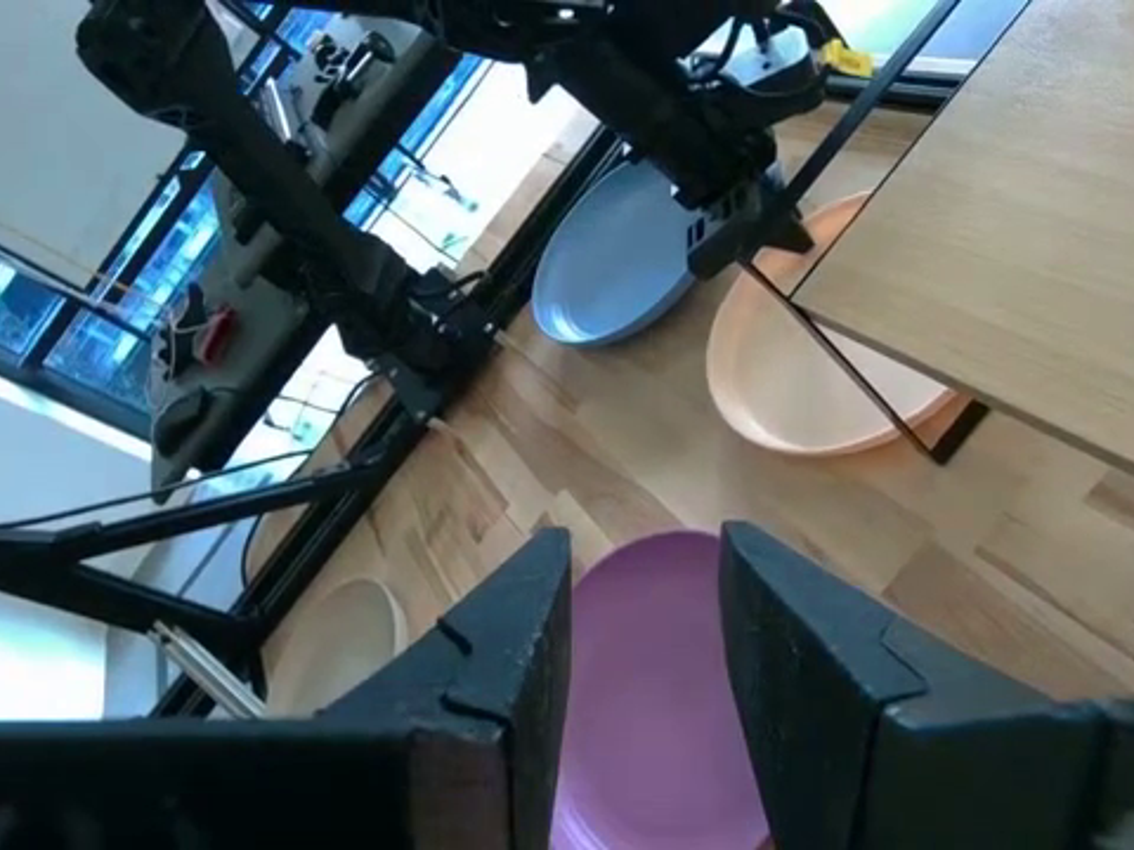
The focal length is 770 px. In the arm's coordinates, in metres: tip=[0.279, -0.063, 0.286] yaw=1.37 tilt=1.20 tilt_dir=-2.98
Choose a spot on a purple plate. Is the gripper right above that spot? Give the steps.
Purple plate: at (643, 638)
Spot straight below the gripper: below the picture
Offset right in the picture: about -0.209 m
Offset up in the picture: about 0.147 m
Picture right, in the arm's axes = (cos(yaw), sin(yaw)) = (cos(1.37), sin(1.37)) = (0.199, 0.980)
Picture up, in the arm's axes = (-sin(yaw), cos(yaw)) = (-0.980, 0.199)
Move = offset right * picture right + offset up * picture up = -0.209 * (0.199, 0.980) + 0.147 * (-0.980, 0.199) = (-0.186, -0.176) m
Goal = tip + move = (0.279, -0.063) + (-0.186, -0.176) = (0.093, -0.239) m
Length of the move = sqrt((-0.186)^2 + (-0.176)^2) = 0.256 m
Lined up (within 0.02 m)? 0.256 >= 0.02, so no
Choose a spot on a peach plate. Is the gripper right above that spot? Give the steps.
Peach plate: at (806, 388)
Spot straight below the gripper: below the picture
Offset right in the picture: about -0.071 m
Offset up in the picture: about 0.272 m
Picture right, in the arm's axes = (cos(yaw), sin(yaw)) = (cos(1.37), sin(1.37)) = (0.199, 0.980)
Picture up, in the arm's axes = (-sin(yaw), cos(yaw)) = (-0.980, 0.199)
Move = offset right * picture right + offset up * picture up = -0.071 * (0.199, 0.980) + 0.272 * (-0.980, 0.199) = (-0.281, -0.015) m
Goal = tip + move = (0.279, -0.063) + (-0.281, -0.015) = (-0.002, -0.078) m
Length of the move = sqrt((-0.281)^2 + (-0.015)^2) = 0.281 m
Lined up (within 0.02 m)? 0.281 >= 0.02, so no
